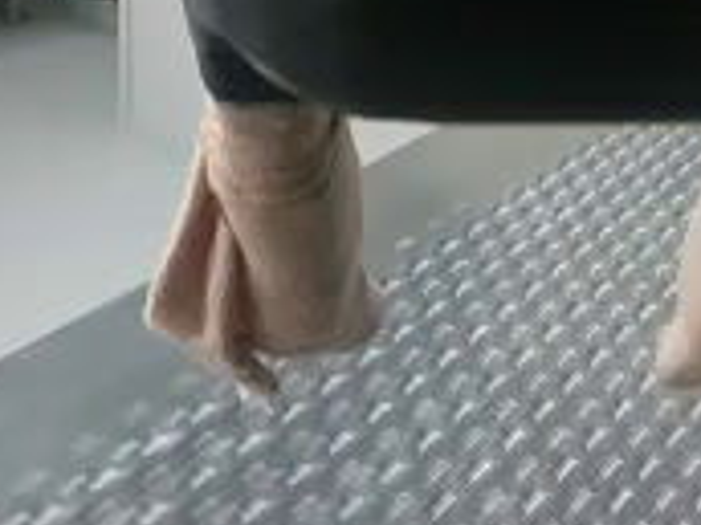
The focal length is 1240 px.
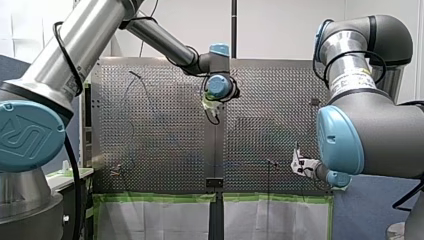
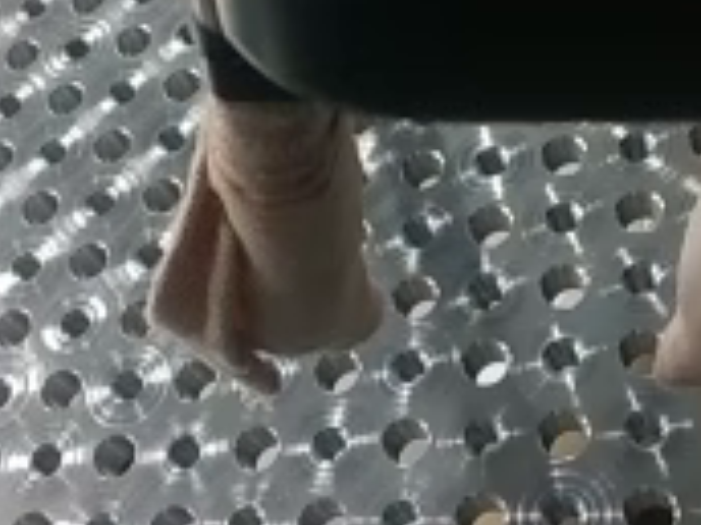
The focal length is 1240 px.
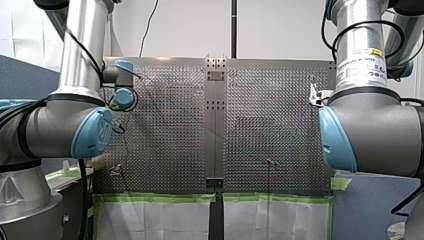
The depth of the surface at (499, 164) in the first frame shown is 22.0 inches.
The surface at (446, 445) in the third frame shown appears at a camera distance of 8.5 inches.
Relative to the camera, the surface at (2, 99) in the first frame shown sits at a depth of 80.2 inches.
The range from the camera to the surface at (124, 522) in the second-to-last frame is 9.0 inches.
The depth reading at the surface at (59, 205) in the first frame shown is 70.8 inches.
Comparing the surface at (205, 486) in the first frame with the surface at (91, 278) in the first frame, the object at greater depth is the surface at (91, 278) in the first frame.
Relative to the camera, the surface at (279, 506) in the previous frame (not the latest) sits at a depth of 8.7 inches.
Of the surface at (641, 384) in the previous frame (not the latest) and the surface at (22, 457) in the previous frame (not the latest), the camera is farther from the surface at (22, 457) in the previous frame (not the latest).
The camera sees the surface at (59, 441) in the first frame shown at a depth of 15.0 inches.
